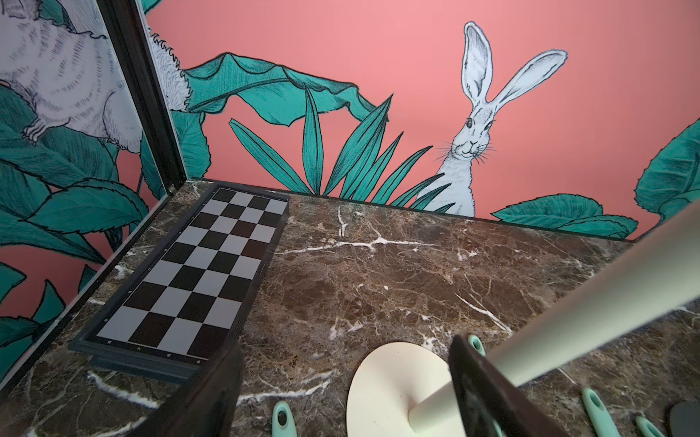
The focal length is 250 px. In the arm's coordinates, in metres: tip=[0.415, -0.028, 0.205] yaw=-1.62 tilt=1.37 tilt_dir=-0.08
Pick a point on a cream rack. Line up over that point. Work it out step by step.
Cream rack: pixel (393, 382)
Going straight down, the gripper lands: below the picture
Gap right in the picture ≈ 0.083 m
Gap up in the picture ≈ 0.054 m
Picture right, in the arm's axes = (cos(yaw), sin(yaw)) = (cos(-1.62), sin(-1.62)) = (-0.049, -0.999)
Picture up, in the arm's axes = (-sin(yaw), cos(yaw)) = (0.999, -0.049)
Move = gap right × picture right + gap up × picture up = 0.083 × (-0.049, -0.999) + 0.054 × (0.999, -0.049) = (0.050, -0.086) m
Goal = tip + move = (0.415, -0.028) + (0.050, -0.086) = (0.465, -0.114) m
Distance to move = √(0.050² + (-0.086)²) = 0.099 m
Lined up already (within 0.02 m)? 0.099 ≥ 0.02, so no
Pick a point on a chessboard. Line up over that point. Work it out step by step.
Chessboard: pixel (197, 273)
Going straight down, the gripper lands: below the picture
Gap right in the picture ≈ -0.144 m
Gap up in the picture ≈ 0.135 m
Picture right, in the arm's axes = (cos(yaw), sin(yaw)) = (cos(-1.62), sin(-1.62)) = (-0.049, -0.999)
Picture up, in the arm's axes = (-sin(yaw), cos(yaw)) = (0.999, -0.049)
Move = gap right × picture right + gap up × picture up = -0.144 × (-0.049, -0.999) + 0.135 × (0.999, -0.049) = (0.142, 0.137) m
Goal = tip + move = (0.415, -0.028) + (0.142, 0.137) = (0.557, 0.109) m
Distance to move = √(0.142² + 0.137²) = 0.197 m
Lined up already (within 0.02 m)? 0.197 ≥ 0.02, so no
